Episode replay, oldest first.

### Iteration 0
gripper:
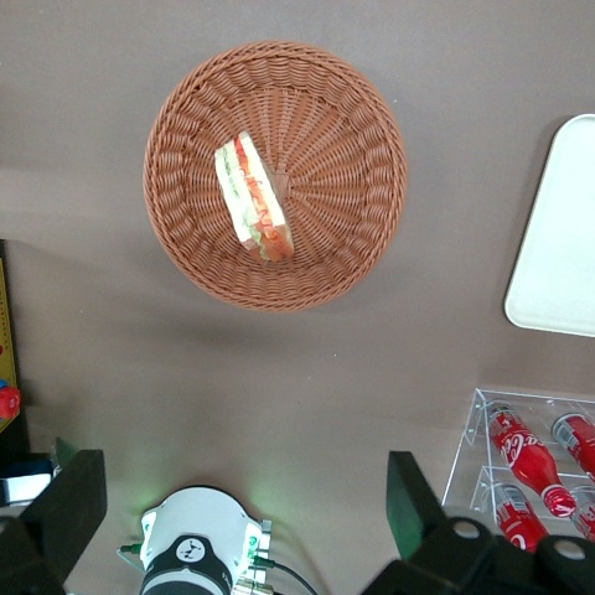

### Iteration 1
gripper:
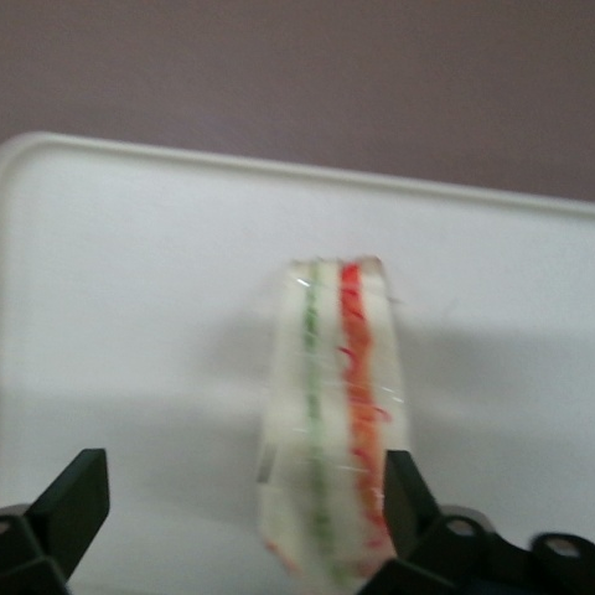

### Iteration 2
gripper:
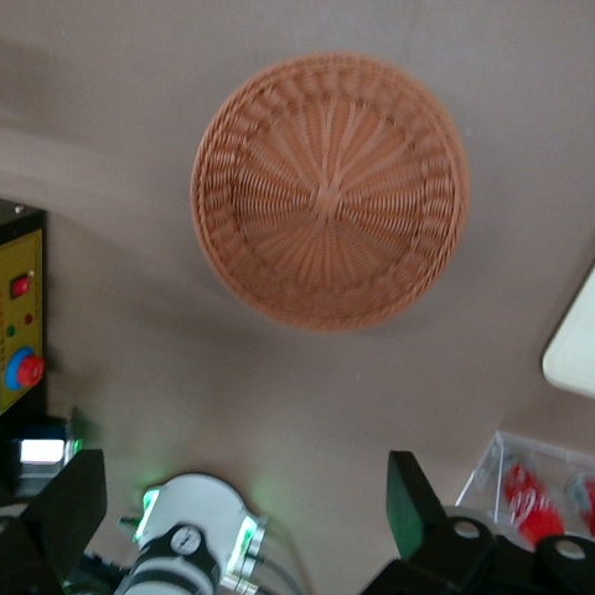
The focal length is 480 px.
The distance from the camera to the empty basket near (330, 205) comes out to 0.552 m.
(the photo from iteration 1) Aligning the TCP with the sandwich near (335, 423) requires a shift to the right.
